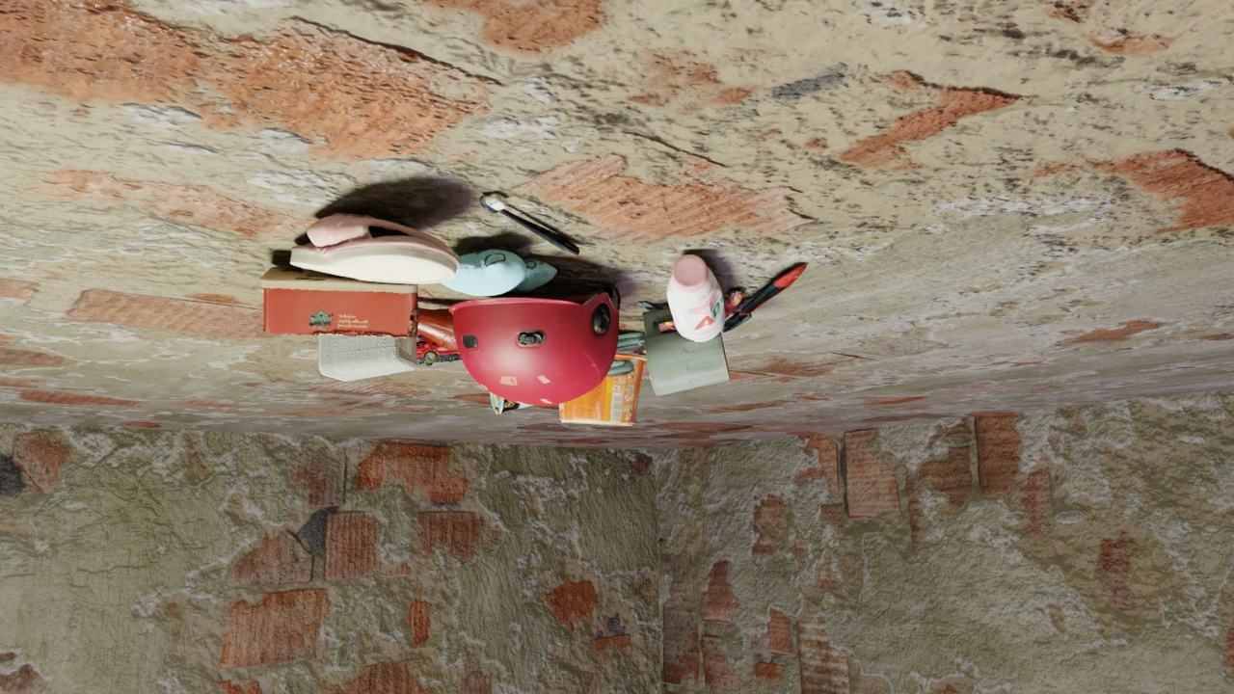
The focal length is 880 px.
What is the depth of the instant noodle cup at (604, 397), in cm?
143.0
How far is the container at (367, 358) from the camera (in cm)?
126.0
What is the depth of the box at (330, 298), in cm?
100.9
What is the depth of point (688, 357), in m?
1.165
